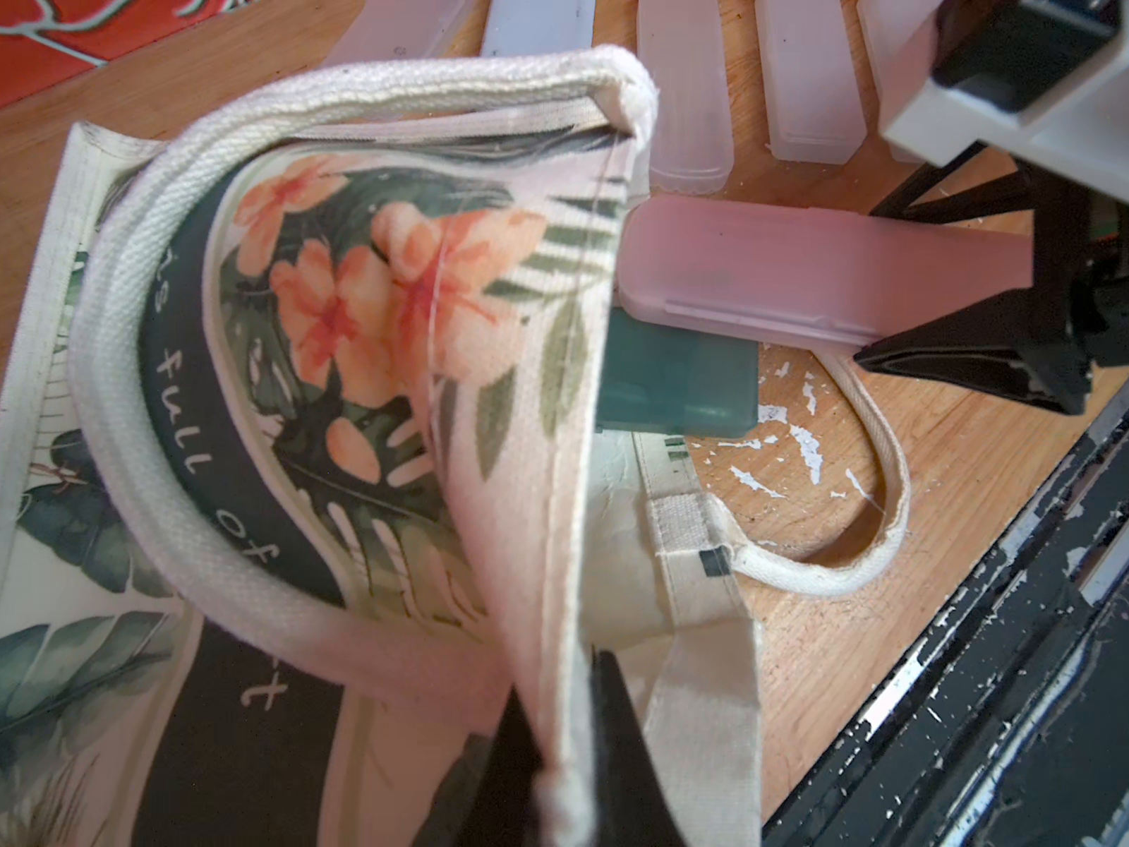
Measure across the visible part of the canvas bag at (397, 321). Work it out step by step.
Physical size ≈ 35.2 cm
Edge pixels: (155, 160), (799, 589)
Apparent size = √((799 - 155)² + (589 - 160)²) = 774 px
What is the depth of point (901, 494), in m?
0.306
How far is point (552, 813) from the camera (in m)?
0.062
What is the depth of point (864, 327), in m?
0.220
